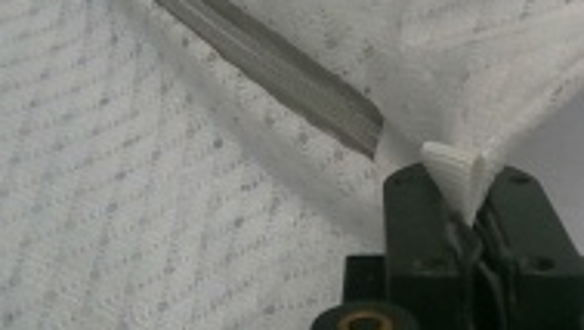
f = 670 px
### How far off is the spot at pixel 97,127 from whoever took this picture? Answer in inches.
5.9 in

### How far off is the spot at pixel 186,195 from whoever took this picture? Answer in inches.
5.2 in

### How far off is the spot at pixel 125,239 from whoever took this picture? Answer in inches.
5.1 in

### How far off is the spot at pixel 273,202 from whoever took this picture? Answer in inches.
5.0 in

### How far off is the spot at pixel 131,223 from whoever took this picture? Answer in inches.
5.1 in

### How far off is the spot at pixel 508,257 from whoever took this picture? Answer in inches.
2.9 in

